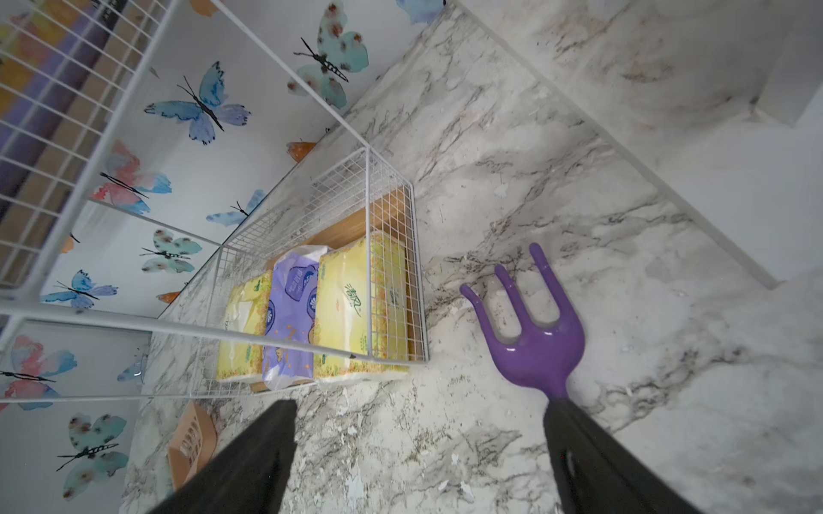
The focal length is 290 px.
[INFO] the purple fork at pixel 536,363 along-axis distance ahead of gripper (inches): 3.7
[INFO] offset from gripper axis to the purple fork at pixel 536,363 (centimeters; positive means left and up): -8.8, -7.1
